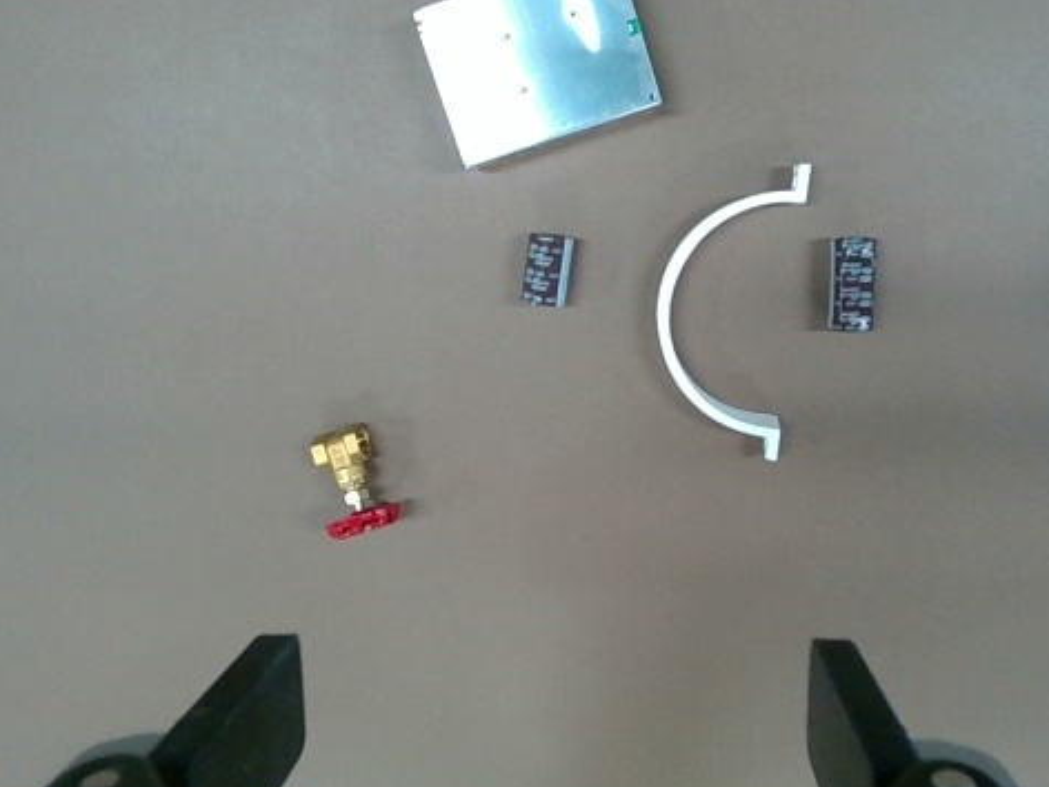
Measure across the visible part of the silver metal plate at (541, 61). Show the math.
Physical size: about 13.0 cm
Edge pixels: (438, 90), (638, 23)
Apparent size = sqrt((638 - 438)^2 + (90 - 23)^2) = 211 px
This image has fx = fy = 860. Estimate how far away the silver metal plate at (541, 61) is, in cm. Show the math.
Distance = focal length * physical size / apparent size = 860 * 13.0 / 211 = 53.0 cm
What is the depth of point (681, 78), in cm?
56.8
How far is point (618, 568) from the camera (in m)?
0.64
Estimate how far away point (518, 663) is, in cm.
65.2
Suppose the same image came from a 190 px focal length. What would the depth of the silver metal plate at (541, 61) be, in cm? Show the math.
Distance = focal length * physical size / apparent size = 190 * 13.0 / 211 = 11.7 cm
